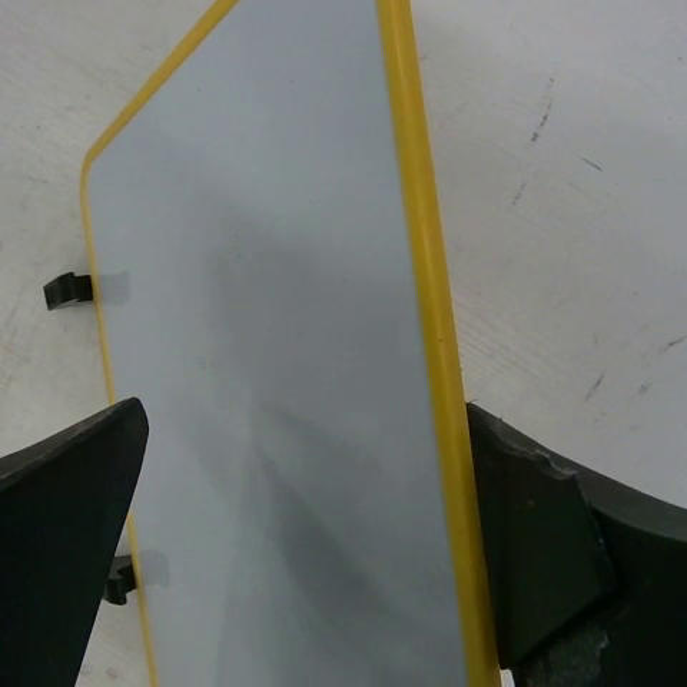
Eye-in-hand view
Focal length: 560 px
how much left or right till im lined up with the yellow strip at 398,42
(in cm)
right: 2.3
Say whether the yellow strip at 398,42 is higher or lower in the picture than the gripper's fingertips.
higher
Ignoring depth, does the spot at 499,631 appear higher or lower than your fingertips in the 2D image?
lower
